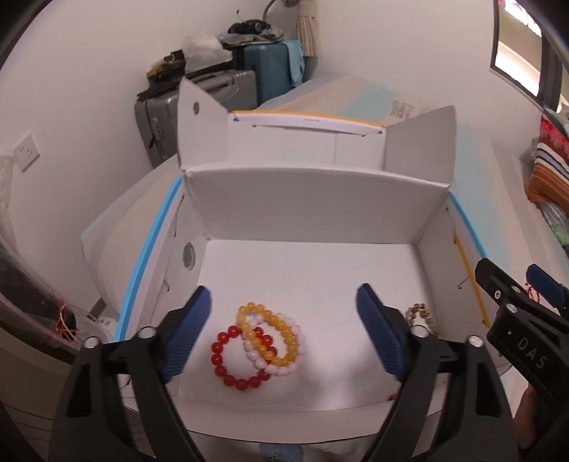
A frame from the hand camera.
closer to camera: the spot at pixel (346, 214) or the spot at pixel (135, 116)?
the spot at pixel (346, 214)
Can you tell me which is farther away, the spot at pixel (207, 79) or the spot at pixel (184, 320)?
the spot at pixel (207, 79)
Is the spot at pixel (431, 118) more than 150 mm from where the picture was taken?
yes
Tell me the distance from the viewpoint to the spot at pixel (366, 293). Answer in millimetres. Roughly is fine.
97 mm
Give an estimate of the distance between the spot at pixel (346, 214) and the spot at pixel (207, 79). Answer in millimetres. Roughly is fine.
722 mm
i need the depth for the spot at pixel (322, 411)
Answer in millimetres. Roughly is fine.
169 mm
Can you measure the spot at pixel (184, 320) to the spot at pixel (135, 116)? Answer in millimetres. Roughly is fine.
856 mm
